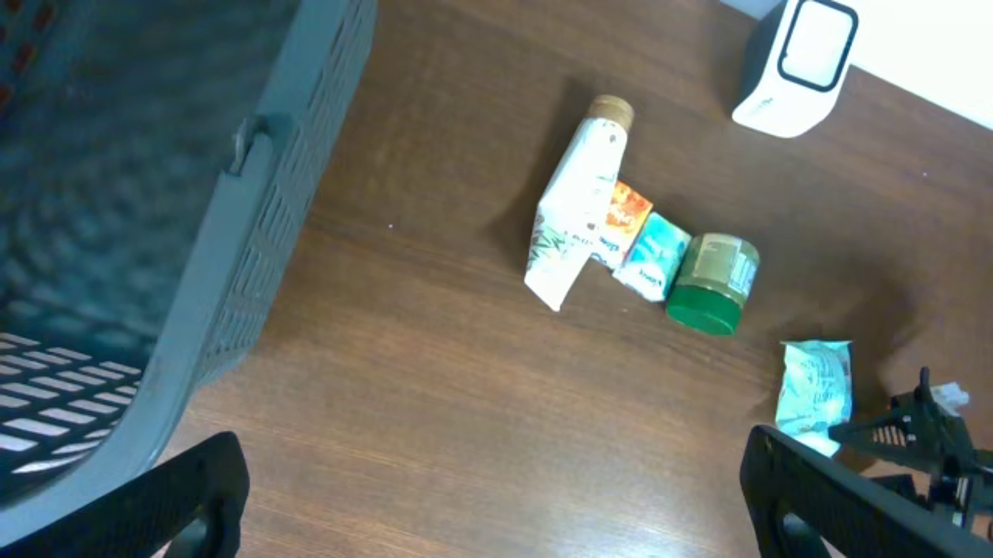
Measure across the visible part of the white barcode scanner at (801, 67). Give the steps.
Physical size ≈ 10.3 cm
Opposite edges: (744, 54), (843, 77)
Size in pixels = √((843 - 744)² + (77 - 54)²) = 102 px
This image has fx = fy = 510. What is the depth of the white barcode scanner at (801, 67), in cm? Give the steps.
Distance = focal length · physical size / size in pixels = 510 · 10.3 / 102 = 51.5 cm
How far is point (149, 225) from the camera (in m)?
0.403
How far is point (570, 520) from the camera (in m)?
0.471
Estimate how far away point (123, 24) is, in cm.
41.9
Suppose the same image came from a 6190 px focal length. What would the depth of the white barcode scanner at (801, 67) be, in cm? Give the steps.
Distance = focal length · physical size / size in pixels = 6190 · 10.3 / 102 = 625.1 cm
